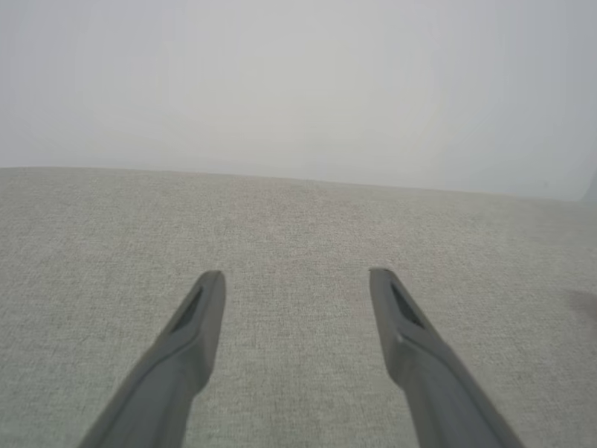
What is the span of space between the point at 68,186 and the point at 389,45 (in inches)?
18.05

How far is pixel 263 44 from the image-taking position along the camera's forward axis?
52.3 cm

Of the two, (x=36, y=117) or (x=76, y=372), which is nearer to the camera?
(x=76, y=372)

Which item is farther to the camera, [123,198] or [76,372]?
[123,198]

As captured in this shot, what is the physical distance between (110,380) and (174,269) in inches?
3.60

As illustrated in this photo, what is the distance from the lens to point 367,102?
57.9cm

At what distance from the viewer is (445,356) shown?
7.2cm

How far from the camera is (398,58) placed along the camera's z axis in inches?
21.61

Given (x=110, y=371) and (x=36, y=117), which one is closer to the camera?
(x=110, y=371)

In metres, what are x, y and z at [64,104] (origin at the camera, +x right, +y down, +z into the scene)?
(-0.343, -0.175, 0.539)

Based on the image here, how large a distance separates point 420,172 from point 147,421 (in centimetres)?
65.4

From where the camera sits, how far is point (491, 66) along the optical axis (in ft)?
1.858

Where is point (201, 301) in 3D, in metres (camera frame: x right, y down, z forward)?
(-0.024, 0.019, 0.091)

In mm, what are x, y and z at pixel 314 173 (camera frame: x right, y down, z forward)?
(29, -87, 631)

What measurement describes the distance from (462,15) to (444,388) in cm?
60.1

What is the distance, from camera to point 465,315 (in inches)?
9.77

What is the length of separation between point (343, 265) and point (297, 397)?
0.382ft

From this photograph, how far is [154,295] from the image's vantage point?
23.8cm

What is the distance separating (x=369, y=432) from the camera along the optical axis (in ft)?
0.577

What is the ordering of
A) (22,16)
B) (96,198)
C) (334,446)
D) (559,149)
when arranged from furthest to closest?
(559,149), (22,16), (96,198), (334,446)

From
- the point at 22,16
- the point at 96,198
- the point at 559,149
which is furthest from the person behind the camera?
the point at 559,149

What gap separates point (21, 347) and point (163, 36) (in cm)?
44.8

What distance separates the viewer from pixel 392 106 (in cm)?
58.7
